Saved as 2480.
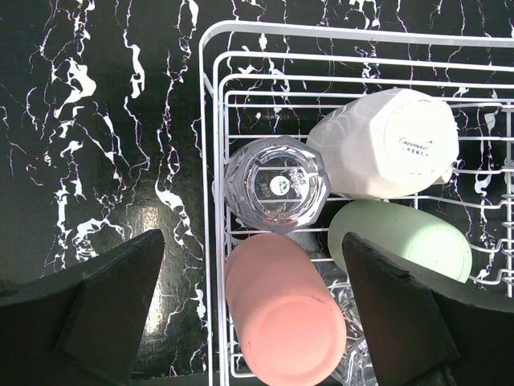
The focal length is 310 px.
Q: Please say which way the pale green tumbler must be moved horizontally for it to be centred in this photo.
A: left
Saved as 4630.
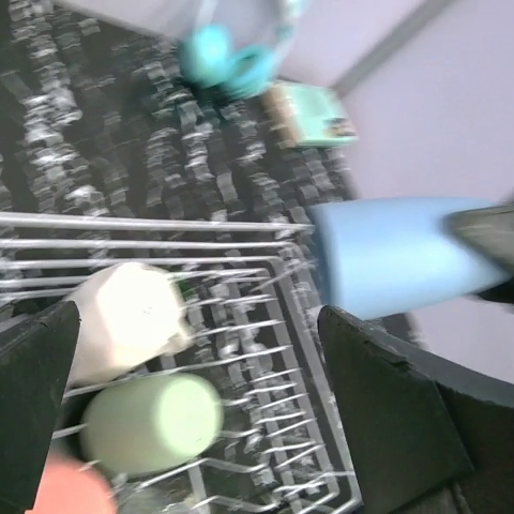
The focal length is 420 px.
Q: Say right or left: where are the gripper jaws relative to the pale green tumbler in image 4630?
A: right
